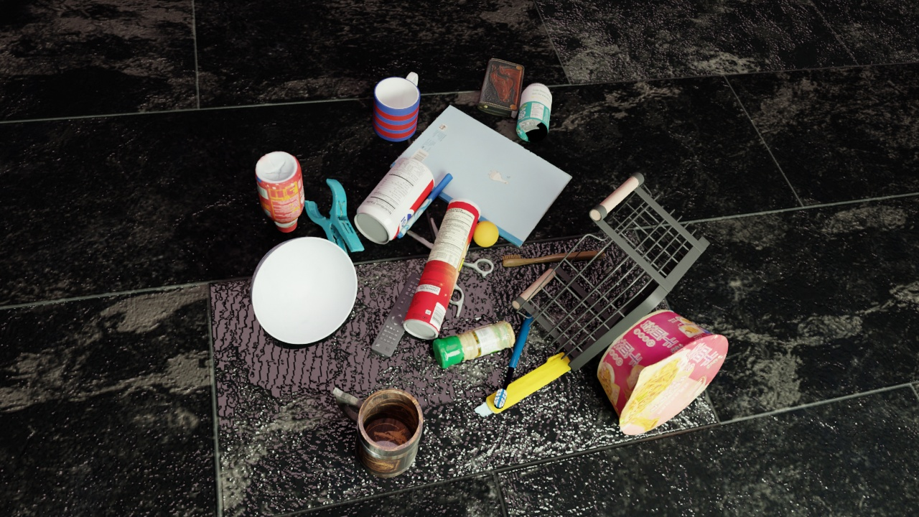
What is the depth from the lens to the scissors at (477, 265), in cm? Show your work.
Edge pixels: (410, 231), (459, 316)
Physical span across the view ≈ 14.8 cm
Span in the image = √((459 − 410)² + (316 − 231)²) = 98 px
Focal length ≈ 660 px
Depth = focal length × physical span / span in the image = 660 × 14.8 / 98 = 99.7 cm
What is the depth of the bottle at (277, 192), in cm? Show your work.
Edge pixels: (275, 151), (286, 232)
Physical span across the view ≈ 11.6 cm
Span in the image = √((286 − 275)² + (232 − 151)²) = 82 px
Depth = focal length × physical span / span in the image = 660 × 11.6 / 82 = 93.4 cm
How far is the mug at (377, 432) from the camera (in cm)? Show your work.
Edge pixels: (337, 403), (419, 403)
Physical span across the view ≈ 9.9 cm
Span in the image = 419 − 337 = 82 px
Depth = focal length × physical span / span in the image = 660 × 9.9 / 82 = 79.7 cm
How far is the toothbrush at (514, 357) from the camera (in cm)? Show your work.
Edge pixels: (529, 316), (496, 408)
Physical span across the view ≈ 13.6 cm
Span in the image = √((529 − 496)² + (408 − 316)²) = 98 px
Depth = focal length × physical span / span in the image = 660 × 13.6 / 98 = 91.6 cm
